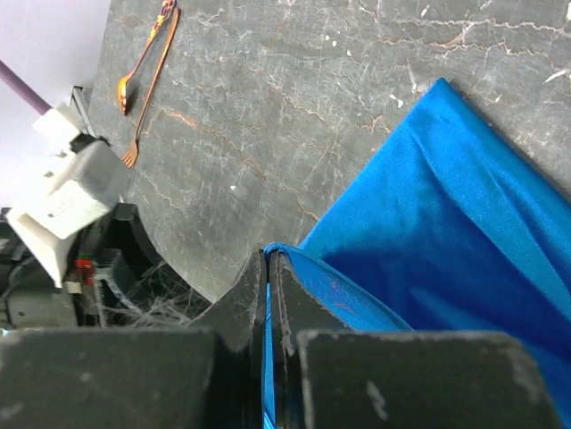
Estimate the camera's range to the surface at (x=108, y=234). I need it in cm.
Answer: The surface at (x=108, y=234) sits 23.8 cm from the camera.
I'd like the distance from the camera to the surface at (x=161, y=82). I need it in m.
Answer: The surface at (x=161, y=82) sits 0.394 m from the camera.
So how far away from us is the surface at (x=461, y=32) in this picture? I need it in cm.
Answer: From the lens, the surface at (x=461, y=32) is about 17.5 cm away.
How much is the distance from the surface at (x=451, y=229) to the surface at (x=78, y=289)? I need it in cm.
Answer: Straight-line distance, the surface at (x=451, y=229) to the surface at (x=78, y=289): 19.9 cm.
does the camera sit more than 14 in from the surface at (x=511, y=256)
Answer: nope
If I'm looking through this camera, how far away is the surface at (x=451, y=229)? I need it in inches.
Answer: The distance from the camera to the surface at (x=451, y=229) is 6.8 in.
